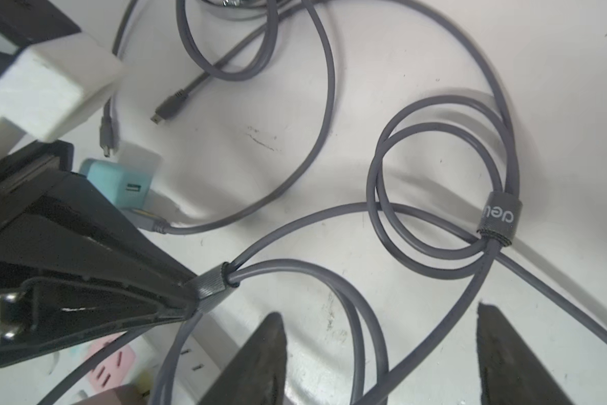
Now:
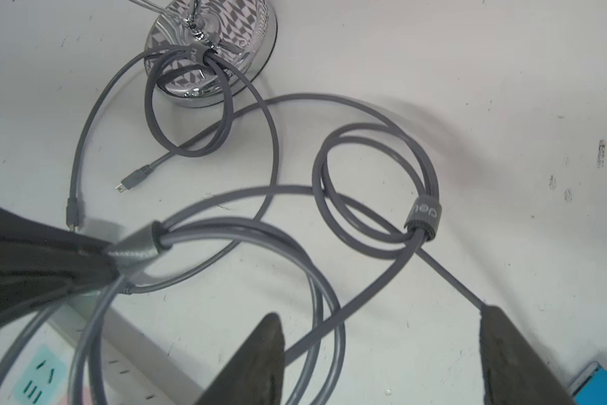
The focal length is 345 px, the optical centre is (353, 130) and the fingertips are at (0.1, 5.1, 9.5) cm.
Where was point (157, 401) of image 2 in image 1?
[202, 370]
